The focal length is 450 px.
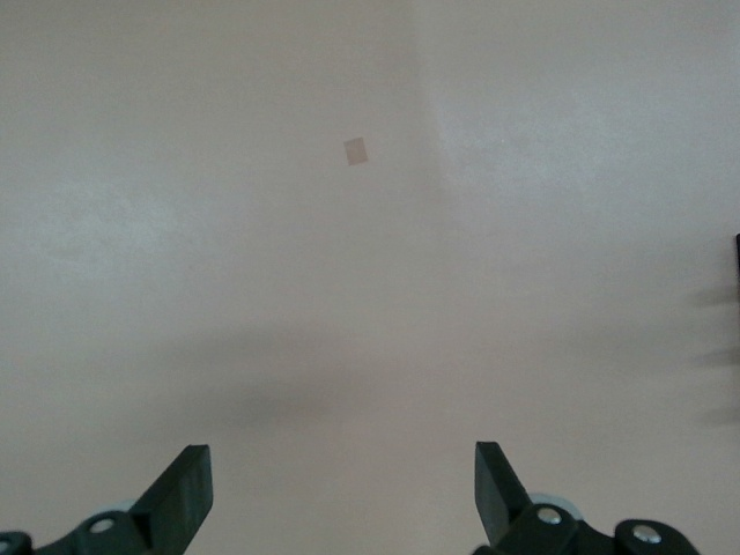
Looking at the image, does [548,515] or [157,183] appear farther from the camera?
[157,183]

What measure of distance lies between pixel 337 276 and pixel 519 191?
0.244 metres

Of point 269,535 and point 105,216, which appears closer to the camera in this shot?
point 105,216

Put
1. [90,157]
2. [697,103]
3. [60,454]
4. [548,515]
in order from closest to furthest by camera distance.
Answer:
[548,515] → [697,103] → [90,157] → [60,454]

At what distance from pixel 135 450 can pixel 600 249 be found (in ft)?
2.137

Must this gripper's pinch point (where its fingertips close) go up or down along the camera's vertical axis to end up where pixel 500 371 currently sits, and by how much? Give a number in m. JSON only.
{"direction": "down", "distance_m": 0.050}

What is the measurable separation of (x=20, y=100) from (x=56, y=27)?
9.9cm

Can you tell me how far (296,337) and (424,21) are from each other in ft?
1.341

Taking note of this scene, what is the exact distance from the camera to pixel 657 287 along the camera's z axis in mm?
543

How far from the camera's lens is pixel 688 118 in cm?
52.0

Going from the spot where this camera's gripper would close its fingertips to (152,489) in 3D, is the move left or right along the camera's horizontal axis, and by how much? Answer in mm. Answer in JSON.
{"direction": "left", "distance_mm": 50}

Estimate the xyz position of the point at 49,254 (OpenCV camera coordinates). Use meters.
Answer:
(-0.416, -0.035, 0.569)

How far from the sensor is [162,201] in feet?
1.824

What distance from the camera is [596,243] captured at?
0.540 m

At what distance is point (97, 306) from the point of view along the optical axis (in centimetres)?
57.4

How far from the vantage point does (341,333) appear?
1.853ft

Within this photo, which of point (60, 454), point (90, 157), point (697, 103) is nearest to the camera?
point (697, 103)

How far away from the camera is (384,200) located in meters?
0.545

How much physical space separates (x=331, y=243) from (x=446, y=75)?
24.1 cm

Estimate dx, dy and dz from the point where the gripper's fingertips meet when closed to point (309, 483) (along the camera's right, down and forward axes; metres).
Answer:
(-0.075, 0.203, 0.424)

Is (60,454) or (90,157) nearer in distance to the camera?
(90,157)

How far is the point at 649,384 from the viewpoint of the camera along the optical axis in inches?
21.88

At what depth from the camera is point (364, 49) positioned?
526 mm

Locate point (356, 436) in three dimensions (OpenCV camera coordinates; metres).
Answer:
(-0.022, 0.199, 0.579)

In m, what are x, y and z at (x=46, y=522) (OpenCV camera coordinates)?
(-0.447, 0.328, 0.610)

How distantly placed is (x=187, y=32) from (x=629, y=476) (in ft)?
2.554

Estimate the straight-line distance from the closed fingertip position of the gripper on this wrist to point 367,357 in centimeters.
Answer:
40.4
